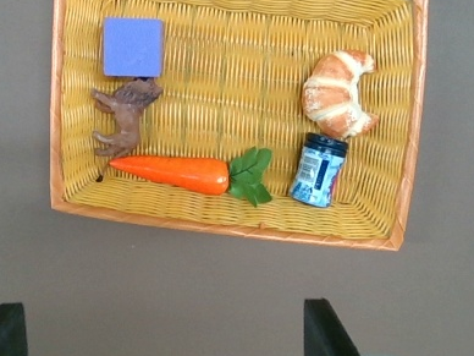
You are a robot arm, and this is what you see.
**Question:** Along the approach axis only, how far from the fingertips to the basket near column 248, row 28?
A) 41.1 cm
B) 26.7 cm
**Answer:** A)

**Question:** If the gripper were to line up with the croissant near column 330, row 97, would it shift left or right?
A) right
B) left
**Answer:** A)

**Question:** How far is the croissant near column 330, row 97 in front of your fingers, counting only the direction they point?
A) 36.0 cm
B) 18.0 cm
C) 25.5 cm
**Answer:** A)

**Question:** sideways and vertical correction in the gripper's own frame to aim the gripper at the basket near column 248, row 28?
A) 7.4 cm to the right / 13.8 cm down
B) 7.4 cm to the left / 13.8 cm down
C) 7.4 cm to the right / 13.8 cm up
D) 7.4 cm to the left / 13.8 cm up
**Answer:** C)

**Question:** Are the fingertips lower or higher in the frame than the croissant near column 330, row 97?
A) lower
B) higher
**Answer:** A)

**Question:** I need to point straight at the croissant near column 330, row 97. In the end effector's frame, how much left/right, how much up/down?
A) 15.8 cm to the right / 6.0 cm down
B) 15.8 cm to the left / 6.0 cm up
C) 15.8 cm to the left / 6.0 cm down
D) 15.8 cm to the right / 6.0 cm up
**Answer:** D)

